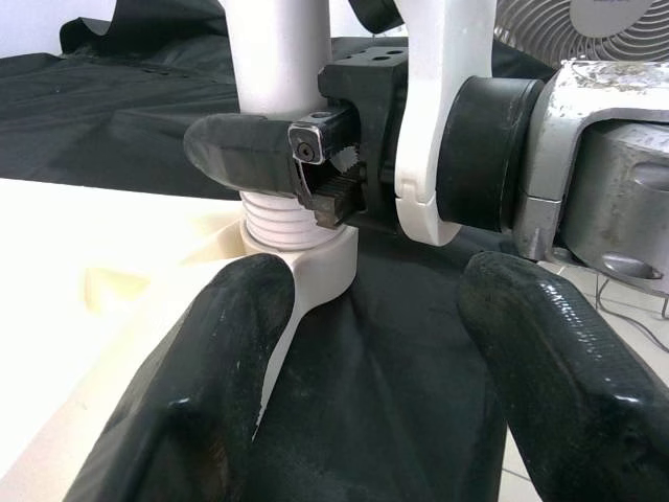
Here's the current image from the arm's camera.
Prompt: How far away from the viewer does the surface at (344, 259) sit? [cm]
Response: 18.9 cm or so.

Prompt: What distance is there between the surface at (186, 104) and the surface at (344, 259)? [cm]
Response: Straight line: 27.2 cm.

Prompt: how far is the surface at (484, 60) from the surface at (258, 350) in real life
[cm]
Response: They're about 10.4 cm apart.

